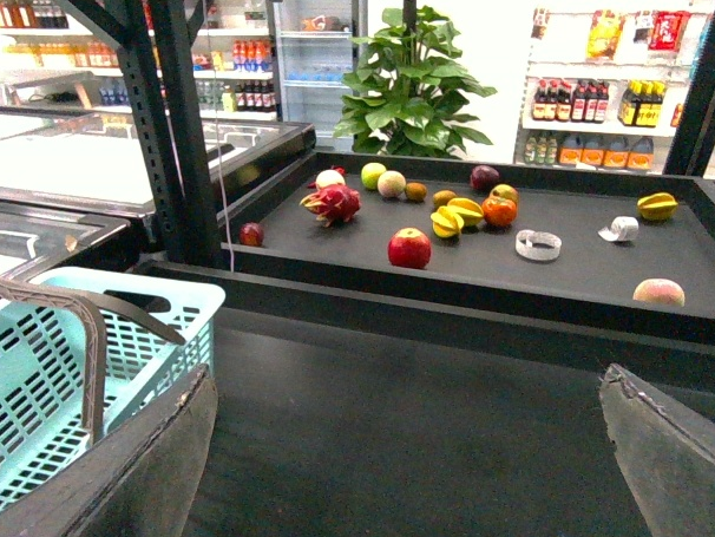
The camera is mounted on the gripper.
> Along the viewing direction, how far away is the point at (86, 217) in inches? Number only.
37.3
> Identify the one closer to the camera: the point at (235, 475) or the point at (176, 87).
point at (235, 475)
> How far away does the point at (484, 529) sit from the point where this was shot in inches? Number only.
20.7
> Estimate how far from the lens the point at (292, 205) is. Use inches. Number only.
53.5
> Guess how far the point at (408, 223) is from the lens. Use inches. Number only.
48.5
